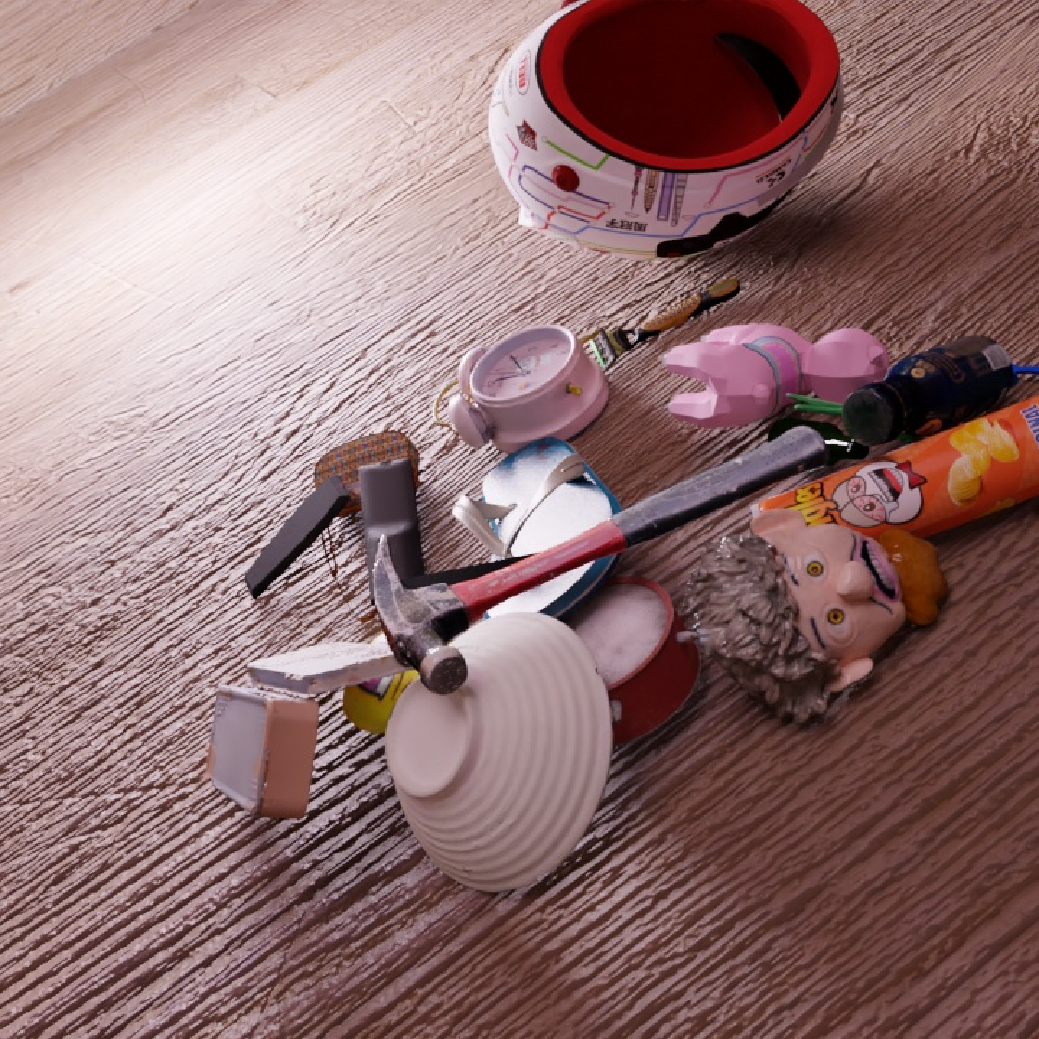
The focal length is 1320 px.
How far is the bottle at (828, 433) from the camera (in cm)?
94.7
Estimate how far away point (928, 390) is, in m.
0.889
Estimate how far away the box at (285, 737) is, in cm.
89.5
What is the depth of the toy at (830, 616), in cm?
83.1
